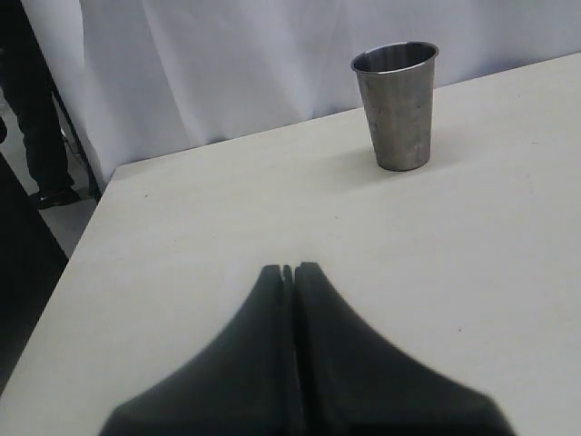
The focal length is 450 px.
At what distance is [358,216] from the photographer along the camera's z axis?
45.7cm

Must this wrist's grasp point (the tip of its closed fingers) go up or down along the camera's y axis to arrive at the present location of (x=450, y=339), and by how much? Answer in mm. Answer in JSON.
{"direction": "down", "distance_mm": 67}

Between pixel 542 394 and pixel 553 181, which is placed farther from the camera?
pixel 553 181

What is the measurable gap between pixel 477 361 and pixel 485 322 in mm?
33

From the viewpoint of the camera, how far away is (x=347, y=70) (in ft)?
2.17

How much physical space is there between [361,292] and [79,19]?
1.628ft

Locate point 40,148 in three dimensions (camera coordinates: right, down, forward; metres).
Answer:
(-1.237, -0.243, 2.244)

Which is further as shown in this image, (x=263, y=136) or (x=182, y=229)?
(x=263, y=136)

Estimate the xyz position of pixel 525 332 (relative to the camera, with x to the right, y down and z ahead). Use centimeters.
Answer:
(16.0, 9.2, 30.5)

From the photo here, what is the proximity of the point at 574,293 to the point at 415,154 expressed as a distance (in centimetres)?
22.1

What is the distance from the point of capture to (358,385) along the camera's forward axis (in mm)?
60

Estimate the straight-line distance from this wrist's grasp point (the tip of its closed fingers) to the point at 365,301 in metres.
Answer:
0.25

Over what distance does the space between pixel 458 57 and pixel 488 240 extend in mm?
388

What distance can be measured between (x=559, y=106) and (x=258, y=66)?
0.39 m

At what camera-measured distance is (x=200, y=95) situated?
64.9cm

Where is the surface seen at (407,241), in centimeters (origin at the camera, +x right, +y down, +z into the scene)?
(10.8, 4.0, 40.9)

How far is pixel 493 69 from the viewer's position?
690mm

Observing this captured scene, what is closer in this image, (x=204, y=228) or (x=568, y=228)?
(x=568, y=228)

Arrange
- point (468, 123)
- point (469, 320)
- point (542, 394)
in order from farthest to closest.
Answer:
1. point (468, 123)
2. point (469, 320)
3. point (542, 394)

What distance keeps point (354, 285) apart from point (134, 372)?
189 mm

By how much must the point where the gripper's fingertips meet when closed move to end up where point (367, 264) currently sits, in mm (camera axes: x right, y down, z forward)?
(68, 28, 276)

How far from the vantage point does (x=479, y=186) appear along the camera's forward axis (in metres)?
0.45

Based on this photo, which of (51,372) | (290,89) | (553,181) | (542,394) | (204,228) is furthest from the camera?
(290,89)

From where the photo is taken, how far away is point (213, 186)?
0.58 m

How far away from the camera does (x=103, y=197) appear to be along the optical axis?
2.072ft

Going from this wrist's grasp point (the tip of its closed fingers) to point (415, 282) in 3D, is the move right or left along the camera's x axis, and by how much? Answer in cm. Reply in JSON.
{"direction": "right", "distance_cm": 10.2}

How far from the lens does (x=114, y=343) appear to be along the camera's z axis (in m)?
0.39
